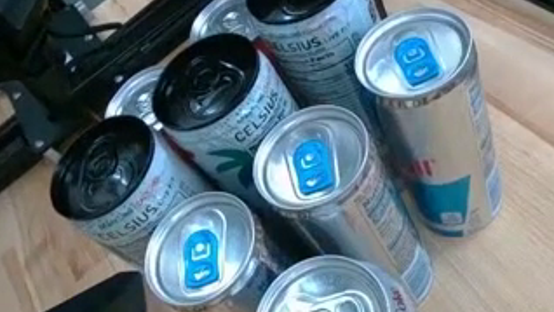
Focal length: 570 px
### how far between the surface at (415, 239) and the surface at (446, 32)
4.2 inches

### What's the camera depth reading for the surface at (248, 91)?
9.6 inches

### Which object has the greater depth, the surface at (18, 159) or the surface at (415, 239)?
the surface at (18, 159)

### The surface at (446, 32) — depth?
9.7 inches

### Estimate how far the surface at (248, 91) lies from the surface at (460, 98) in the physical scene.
3.6 inches

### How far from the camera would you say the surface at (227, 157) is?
10.1 inches

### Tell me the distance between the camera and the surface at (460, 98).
9.6 inches

